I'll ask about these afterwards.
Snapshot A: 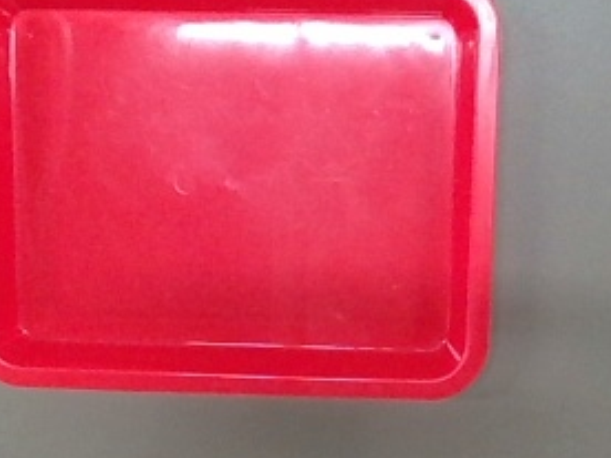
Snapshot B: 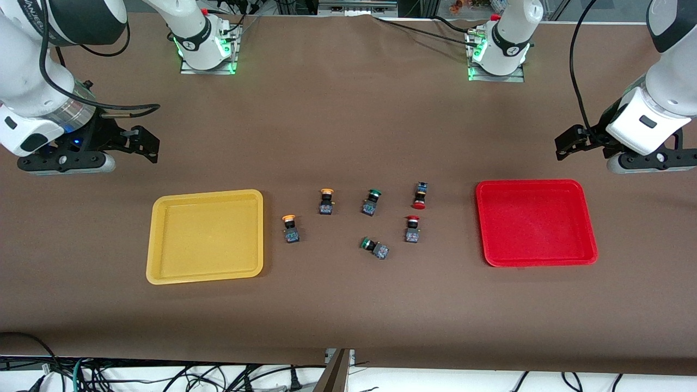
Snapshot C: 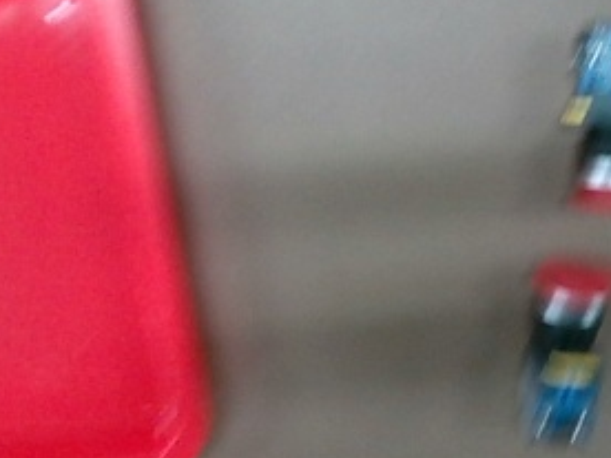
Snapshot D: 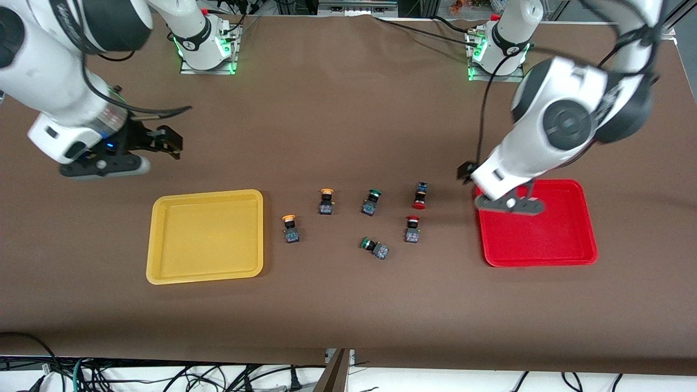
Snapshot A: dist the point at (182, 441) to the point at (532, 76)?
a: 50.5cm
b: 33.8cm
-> b
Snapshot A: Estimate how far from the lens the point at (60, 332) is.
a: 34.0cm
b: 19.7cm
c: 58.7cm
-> c
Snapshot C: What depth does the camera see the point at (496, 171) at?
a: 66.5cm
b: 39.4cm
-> b
